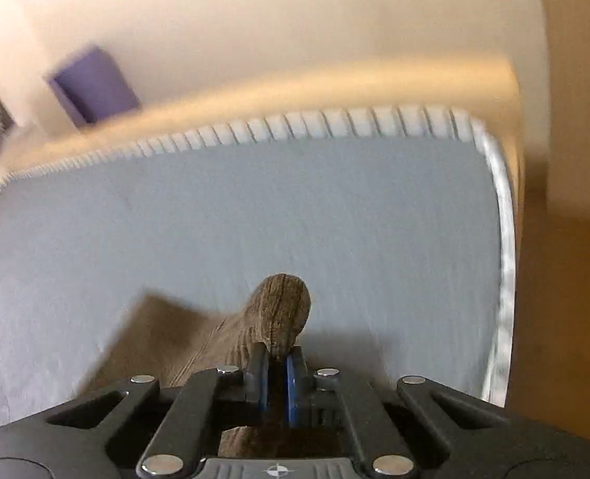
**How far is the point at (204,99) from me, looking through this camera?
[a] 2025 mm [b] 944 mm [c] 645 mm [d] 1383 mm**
c

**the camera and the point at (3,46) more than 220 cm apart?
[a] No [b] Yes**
a

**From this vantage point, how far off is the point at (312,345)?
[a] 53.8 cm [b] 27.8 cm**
b

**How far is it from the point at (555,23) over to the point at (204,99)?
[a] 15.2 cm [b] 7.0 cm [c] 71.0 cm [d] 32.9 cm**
c

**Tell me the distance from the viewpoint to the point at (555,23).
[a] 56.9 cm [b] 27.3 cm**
a

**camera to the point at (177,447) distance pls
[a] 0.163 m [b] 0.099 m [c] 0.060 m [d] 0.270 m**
c

